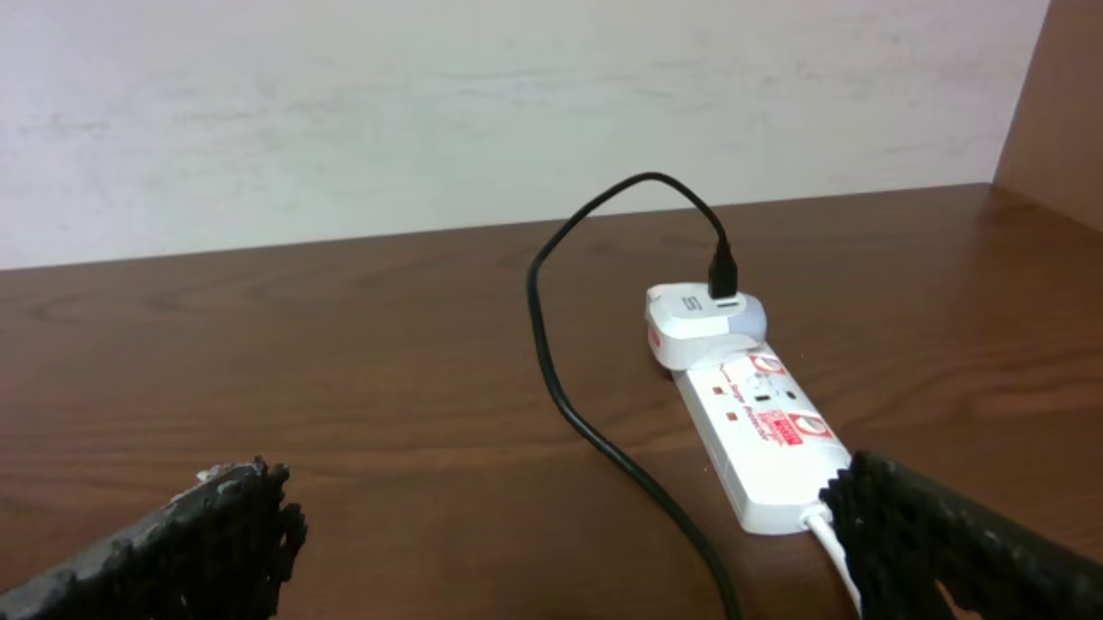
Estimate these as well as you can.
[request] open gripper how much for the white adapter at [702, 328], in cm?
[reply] 5.1
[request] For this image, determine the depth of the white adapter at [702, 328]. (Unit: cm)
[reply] 33.5
